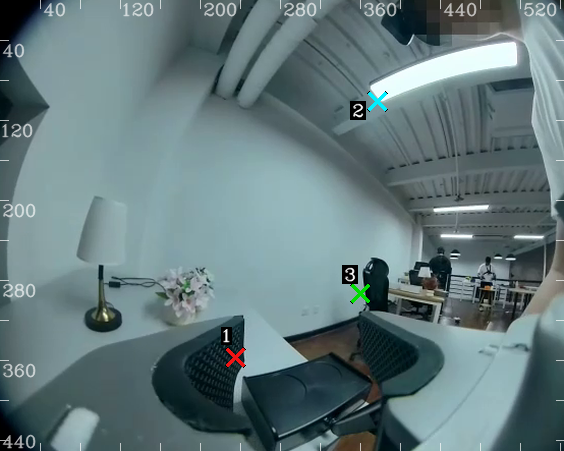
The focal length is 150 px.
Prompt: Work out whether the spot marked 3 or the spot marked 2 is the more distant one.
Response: the spot marked 3

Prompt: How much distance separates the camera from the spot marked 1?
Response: about 7.0 centimeters

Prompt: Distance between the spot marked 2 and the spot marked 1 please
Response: about 189.8 centimeters

